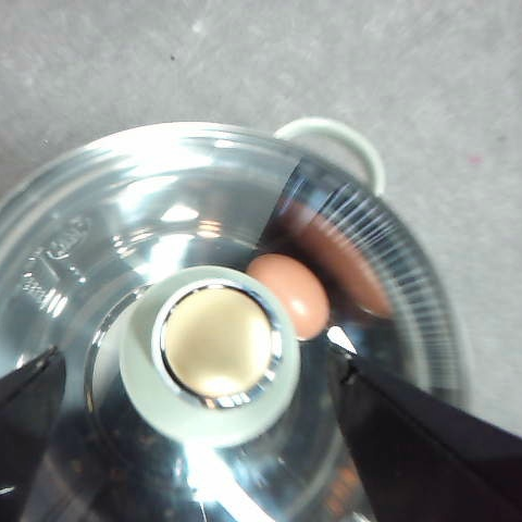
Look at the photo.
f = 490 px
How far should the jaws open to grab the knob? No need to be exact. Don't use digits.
thirty-nine millimetres
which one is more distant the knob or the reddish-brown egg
the reddish-brown egg
